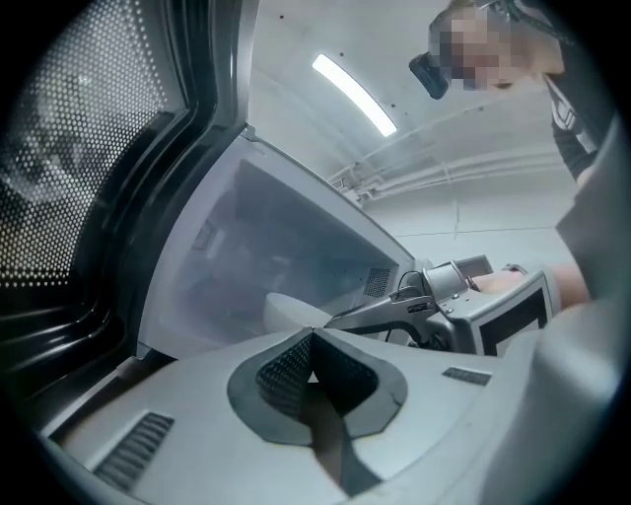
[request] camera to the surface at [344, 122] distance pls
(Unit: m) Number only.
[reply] 2.01
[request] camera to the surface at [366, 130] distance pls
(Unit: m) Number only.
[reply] 2.00
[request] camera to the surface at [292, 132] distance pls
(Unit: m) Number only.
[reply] 2.54
